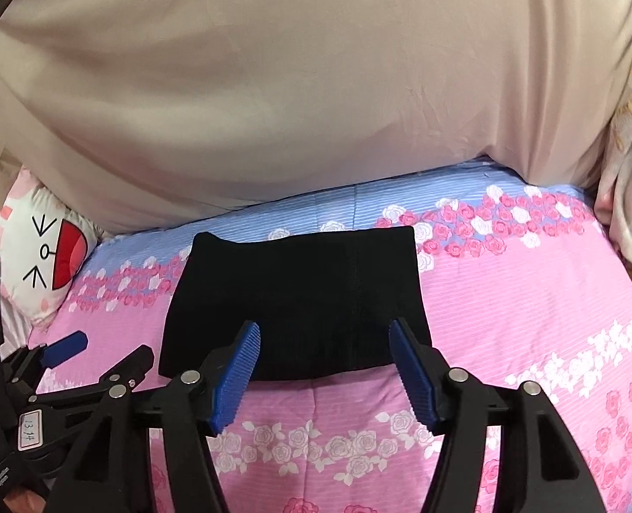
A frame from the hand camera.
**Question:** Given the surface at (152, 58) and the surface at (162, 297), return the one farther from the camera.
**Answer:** surface at (162, 297)

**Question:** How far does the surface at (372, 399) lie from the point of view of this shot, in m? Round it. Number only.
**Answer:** 0.22

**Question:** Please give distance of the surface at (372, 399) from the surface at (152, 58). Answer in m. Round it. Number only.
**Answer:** 0.43

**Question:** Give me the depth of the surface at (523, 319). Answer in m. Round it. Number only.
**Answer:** 0.23

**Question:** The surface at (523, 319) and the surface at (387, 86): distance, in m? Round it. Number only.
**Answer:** 0.30

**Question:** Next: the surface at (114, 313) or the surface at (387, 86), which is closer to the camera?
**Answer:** surface at (387, 86)

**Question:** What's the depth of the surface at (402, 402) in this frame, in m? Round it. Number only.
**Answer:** 0.21

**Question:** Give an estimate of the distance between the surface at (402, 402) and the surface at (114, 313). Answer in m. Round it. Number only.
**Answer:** 0.48

